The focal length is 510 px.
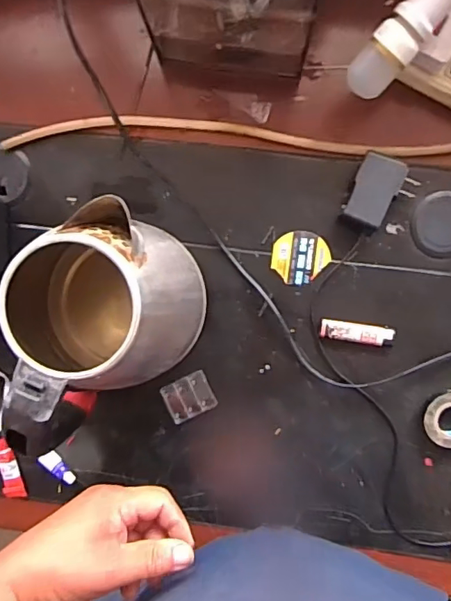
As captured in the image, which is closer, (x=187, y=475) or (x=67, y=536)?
(x=67, y=536)

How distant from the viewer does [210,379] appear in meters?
0.549

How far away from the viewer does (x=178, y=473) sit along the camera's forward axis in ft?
1.811

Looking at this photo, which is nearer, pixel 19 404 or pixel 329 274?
pixel 19 404

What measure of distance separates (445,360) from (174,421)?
0.290 meters

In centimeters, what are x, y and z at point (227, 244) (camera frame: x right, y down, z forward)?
(0.2, -5.8, 54.2)

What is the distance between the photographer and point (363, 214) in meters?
0.514

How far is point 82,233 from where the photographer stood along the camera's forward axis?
1.151 feet

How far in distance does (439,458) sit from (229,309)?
271 mm

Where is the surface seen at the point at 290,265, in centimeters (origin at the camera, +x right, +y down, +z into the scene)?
(6.7, -3.6, 54.1)

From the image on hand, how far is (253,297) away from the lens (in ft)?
1.781

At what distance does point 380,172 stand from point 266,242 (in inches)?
5.05

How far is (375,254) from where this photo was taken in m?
0.537

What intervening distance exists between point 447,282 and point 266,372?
206 millimetres

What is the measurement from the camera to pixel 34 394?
33.6 centimetres

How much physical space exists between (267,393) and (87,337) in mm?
200

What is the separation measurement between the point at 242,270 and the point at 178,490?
0.251 metres

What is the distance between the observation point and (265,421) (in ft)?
1.799

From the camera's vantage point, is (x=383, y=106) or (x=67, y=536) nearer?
(x=67, y=536)

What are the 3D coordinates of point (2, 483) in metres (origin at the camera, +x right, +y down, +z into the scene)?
(-0.250, 0.206, 0.553)

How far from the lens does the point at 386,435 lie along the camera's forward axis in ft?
1.774
